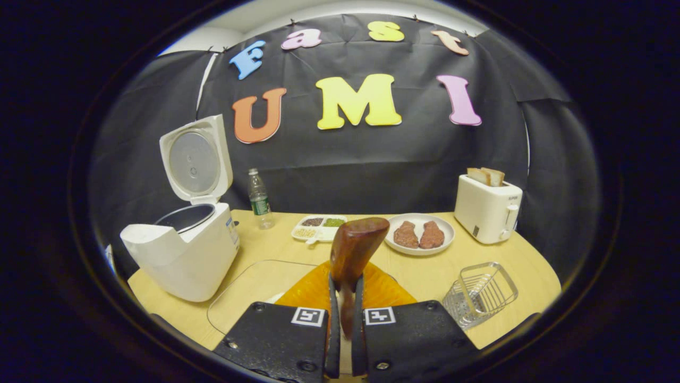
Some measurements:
Measured from the camera, the point at 413,193 is 66.2 cm away.
The Euclidean distance from the point at 230,216 to the point at 348,102 measures 65.3 cm.
The point at 252,176 is at a depth of 48.4 cm.
Seen from the camera, the point at 478,207 lies at a depth of 33.5 cm.
